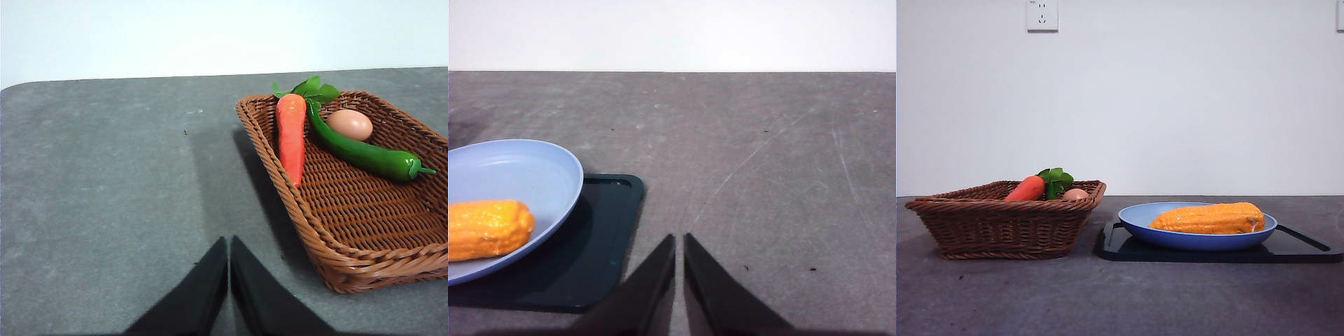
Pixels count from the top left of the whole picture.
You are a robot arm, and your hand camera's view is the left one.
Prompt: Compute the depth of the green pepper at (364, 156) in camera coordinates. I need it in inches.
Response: Approx. 14.2 in.

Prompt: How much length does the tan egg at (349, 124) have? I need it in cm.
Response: Approx. 5.7 cm.

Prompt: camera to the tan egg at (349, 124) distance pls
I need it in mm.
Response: Approx. 404 mm.

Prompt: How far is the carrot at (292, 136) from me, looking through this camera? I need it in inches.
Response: Approx. 14.4 in.

